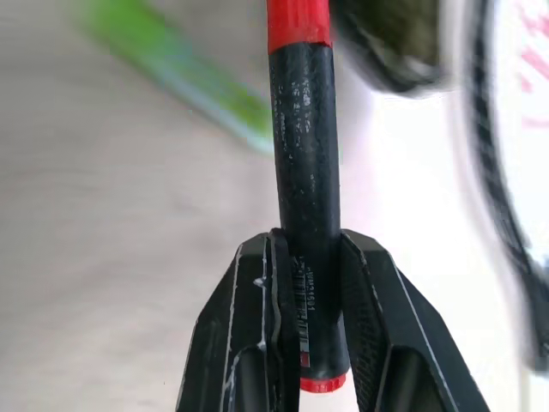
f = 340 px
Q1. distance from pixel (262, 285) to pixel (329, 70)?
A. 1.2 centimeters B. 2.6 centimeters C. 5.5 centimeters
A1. C. 5.5 centimeters

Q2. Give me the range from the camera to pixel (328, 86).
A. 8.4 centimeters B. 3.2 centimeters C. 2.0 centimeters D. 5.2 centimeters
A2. A. 8.4 centimeters

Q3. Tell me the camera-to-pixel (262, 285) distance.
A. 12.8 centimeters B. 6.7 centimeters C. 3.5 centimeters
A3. B. 6.7 centimeters

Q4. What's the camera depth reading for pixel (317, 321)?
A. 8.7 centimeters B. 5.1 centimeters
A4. A. 8.7 centimeters

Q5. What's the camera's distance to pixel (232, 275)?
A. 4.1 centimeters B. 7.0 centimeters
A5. B. 7.0 centimeters

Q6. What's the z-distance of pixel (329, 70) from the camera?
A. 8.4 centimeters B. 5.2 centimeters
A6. A. 8.4 centimeters

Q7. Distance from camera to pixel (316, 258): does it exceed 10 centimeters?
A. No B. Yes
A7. A. No

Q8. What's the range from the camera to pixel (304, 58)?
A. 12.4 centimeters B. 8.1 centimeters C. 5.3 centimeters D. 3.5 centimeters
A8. B. 8.1 centimeters

